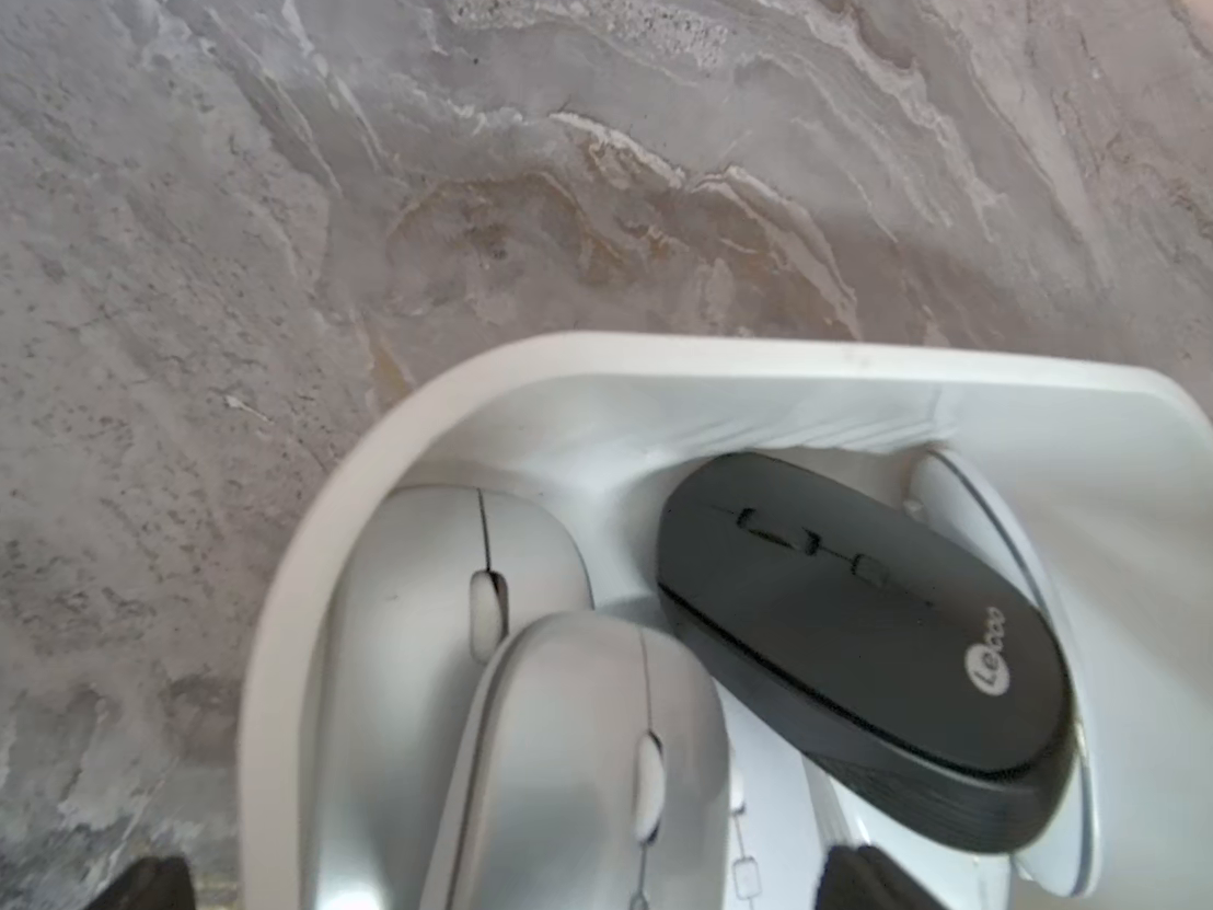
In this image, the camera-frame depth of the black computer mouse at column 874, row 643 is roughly 14 cm.
